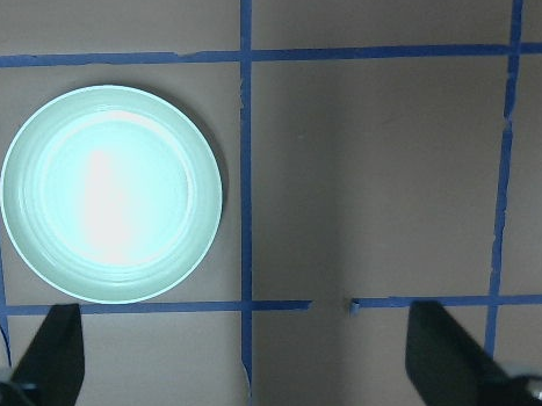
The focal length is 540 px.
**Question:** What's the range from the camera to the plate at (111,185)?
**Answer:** 0.497 m.

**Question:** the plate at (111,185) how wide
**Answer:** 0.196 m.

